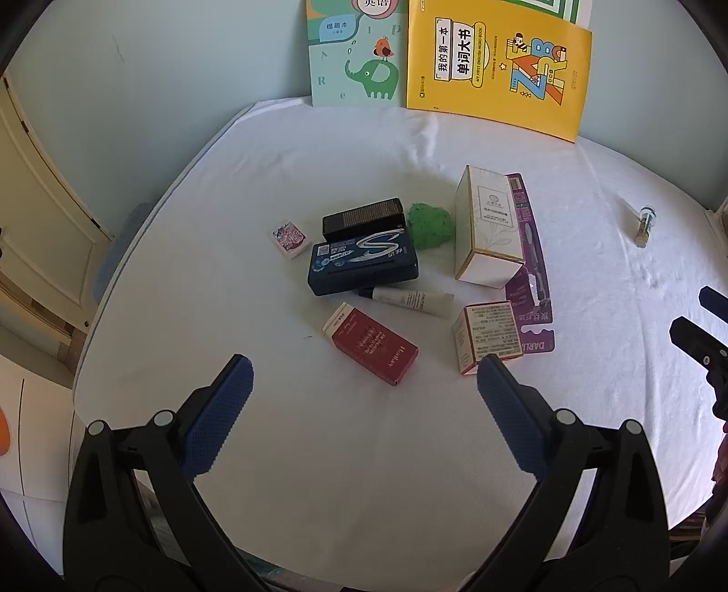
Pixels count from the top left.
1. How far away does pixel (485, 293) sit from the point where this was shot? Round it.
About 23 centimetres
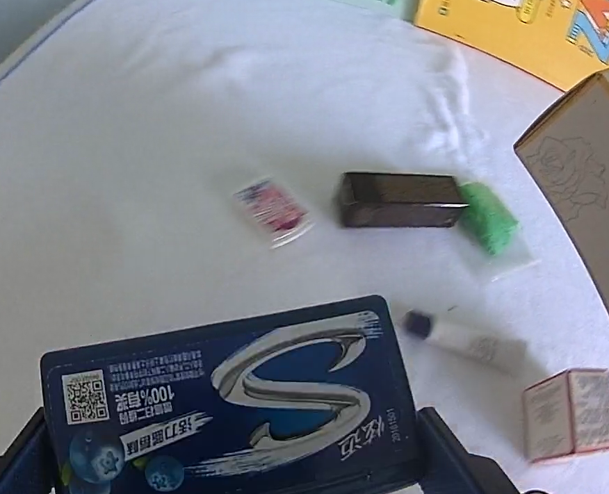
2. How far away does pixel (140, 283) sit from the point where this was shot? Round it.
About 21 centimetres
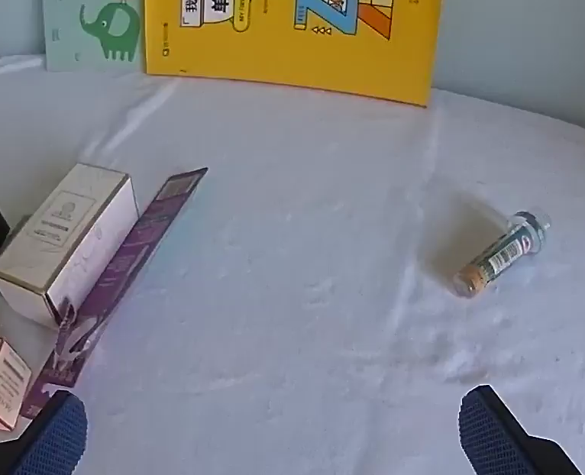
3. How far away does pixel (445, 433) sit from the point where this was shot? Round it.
About 25 centimetres
